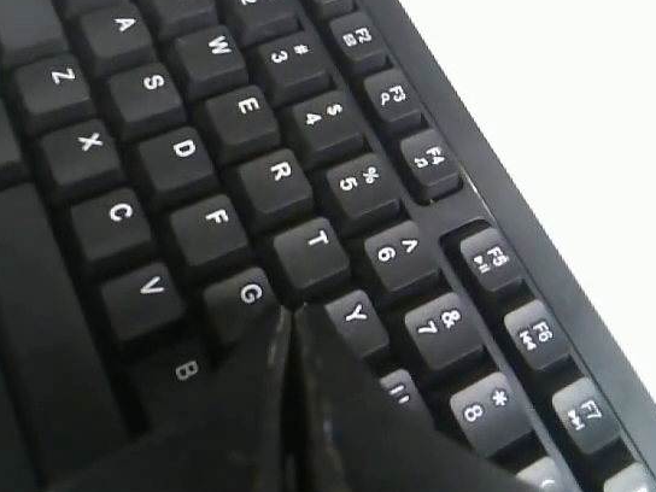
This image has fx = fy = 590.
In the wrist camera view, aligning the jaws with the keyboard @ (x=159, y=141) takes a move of 3.0 centimeters to the left and 4.1 centimeters up.
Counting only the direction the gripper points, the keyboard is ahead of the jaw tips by 3.5 centimeters.
